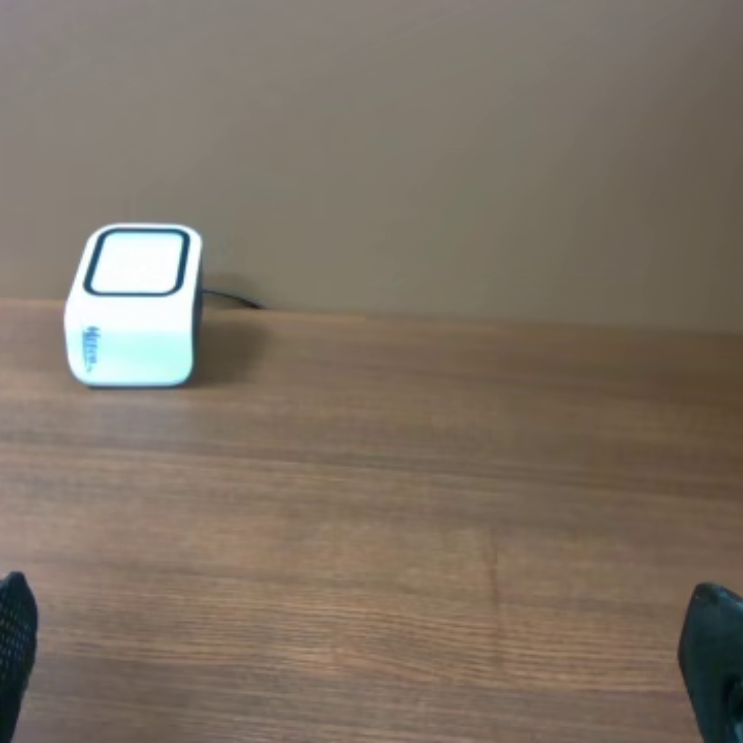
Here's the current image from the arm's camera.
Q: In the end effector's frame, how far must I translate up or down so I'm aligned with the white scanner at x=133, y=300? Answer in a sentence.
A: For the arm to point straight at the white scanner at x=133, y=300, its up/down shift in the gripper frame is 8.3 centimeters down.
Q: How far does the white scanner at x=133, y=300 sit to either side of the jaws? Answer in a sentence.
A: The horizontal offset in the image from the tool tip to the white scanner at x=133, y=300 is 16.5 centimeters to the left.
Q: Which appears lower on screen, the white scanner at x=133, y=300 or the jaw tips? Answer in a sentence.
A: The jaw tips are lower in the photo.
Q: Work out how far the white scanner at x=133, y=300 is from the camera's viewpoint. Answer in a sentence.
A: From the lens, the white scanner at x=133, y=300 is about 48.0 centimeters away.
